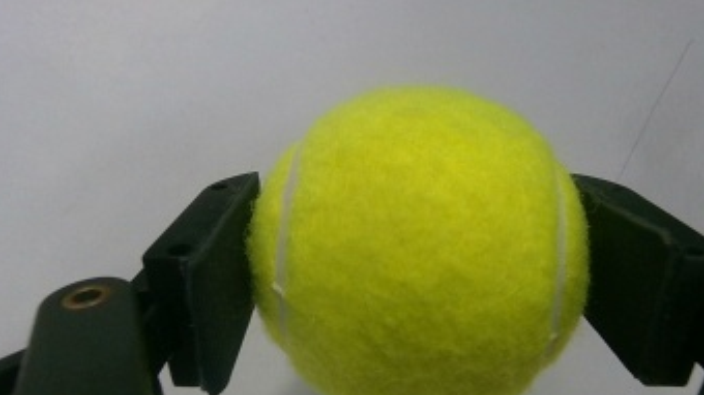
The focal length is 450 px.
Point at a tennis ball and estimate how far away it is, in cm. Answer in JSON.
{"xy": [417, 232], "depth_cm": 7.3}
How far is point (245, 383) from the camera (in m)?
0.156
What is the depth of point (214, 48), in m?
0.225
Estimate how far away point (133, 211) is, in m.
0.178
